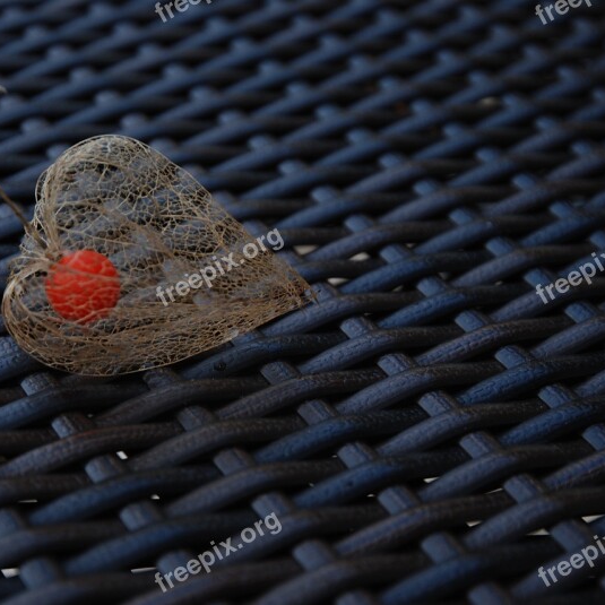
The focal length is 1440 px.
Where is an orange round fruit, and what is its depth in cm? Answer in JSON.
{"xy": [83, 286], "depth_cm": 23.8}
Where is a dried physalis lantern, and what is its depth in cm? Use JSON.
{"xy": [134, 264], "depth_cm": 25.9}
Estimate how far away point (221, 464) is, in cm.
23.7
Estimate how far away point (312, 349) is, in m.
0.26
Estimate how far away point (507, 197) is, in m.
0.29
